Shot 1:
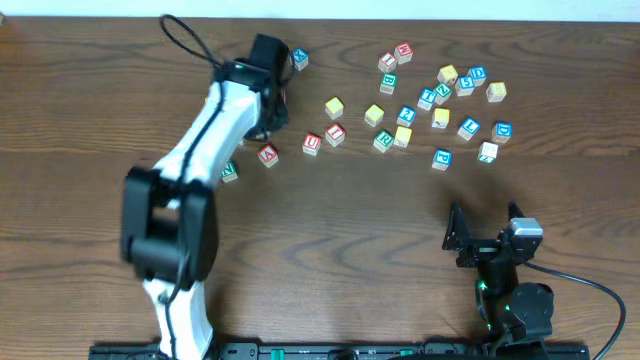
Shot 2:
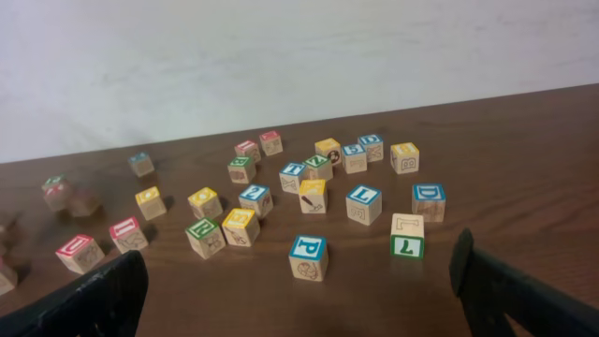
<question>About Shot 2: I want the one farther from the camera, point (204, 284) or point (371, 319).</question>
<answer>Point (204, 284).</answer>
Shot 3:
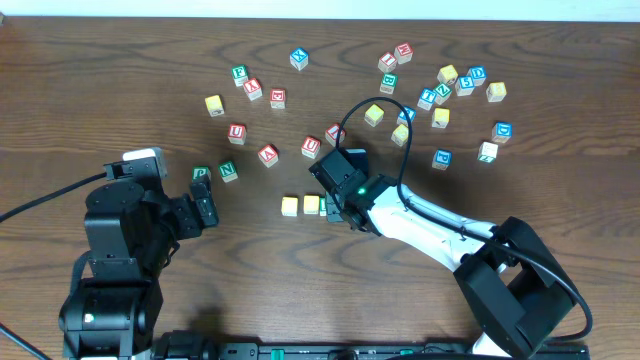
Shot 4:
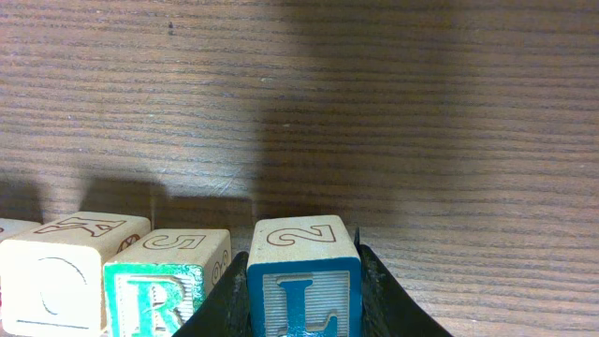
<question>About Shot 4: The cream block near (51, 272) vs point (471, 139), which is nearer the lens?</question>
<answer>The cream block near (51, 272).</answer>
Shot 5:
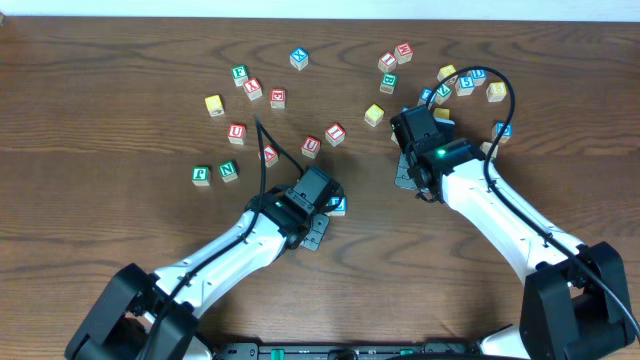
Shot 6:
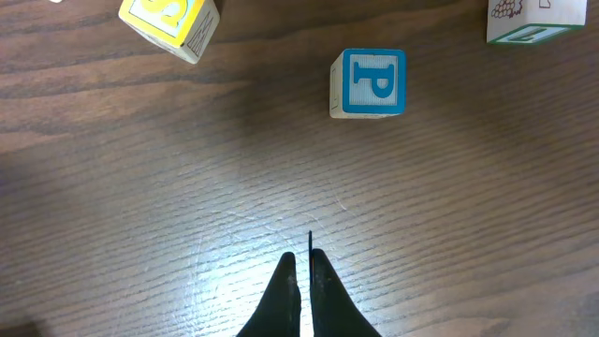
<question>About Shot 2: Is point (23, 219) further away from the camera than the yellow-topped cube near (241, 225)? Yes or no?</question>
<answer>Yes.</answer>
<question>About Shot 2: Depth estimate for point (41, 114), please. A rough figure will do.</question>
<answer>0.63 m.</answer>
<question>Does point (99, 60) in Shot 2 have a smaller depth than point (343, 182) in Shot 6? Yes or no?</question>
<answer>No.</answer>
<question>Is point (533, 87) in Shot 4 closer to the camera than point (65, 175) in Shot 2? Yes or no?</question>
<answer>Yes.</answer>
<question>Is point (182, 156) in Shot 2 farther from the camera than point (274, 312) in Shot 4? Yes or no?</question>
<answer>Yes.</answer>
